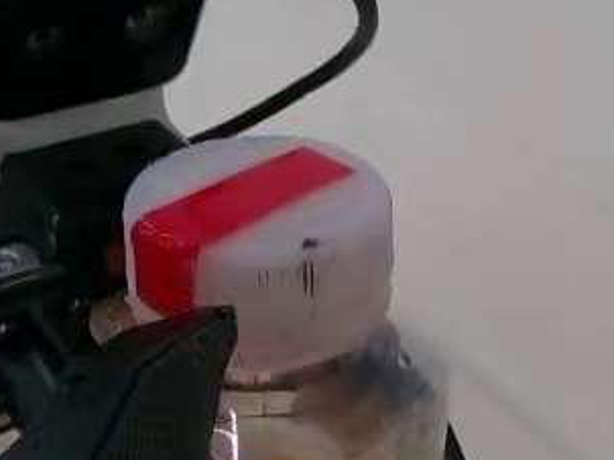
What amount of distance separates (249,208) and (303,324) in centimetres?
2.0

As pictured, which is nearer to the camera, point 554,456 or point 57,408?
point 57,408

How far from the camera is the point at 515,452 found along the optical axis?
28.0cm

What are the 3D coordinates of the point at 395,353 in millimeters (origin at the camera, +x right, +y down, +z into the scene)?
(15, 21, 135)

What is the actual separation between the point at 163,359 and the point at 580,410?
0.248m

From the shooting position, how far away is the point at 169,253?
12.1cm

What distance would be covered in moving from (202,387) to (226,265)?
0.029m

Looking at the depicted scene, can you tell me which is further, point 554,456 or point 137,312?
point 554,456

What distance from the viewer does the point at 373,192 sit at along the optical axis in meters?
0.134

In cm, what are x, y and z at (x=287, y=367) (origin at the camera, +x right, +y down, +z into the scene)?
(-0.3, 2.1, 12.5)

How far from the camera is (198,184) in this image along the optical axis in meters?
0.132

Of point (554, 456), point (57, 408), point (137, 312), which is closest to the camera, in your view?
point (57, 408)

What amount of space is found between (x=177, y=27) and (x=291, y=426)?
0.084 meters

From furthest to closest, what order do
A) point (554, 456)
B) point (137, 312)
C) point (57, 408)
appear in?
point (554, 456) → point (137, 312) → point (57, 408)

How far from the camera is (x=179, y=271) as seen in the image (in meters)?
0.121

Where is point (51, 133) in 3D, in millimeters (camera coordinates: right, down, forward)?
(-52, -20, 176)

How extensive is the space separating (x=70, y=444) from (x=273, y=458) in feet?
0.203

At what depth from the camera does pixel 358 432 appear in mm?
129

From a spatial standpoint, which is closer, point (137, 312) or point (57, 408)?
point (57, 408)

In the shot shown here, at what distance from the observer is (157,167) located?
5.45 inches

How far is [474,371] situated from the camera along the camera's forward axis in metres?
0.315

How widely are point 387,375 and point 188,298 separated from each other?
0.035 meters

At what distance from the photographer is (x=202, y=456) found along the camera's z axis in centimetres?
9.1
